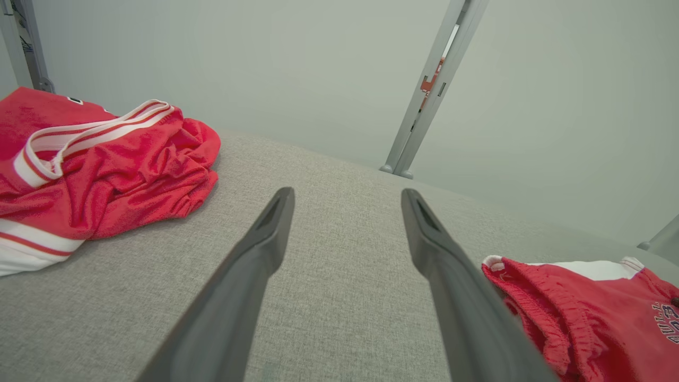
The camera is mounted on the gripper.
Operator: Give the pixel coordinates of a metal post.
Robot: (428, 108)
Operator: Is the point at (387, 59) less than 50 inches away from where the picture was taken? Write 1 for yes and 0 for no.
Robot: 1
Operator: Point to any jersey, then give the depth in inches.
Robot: (95, 159), 8.0 inches
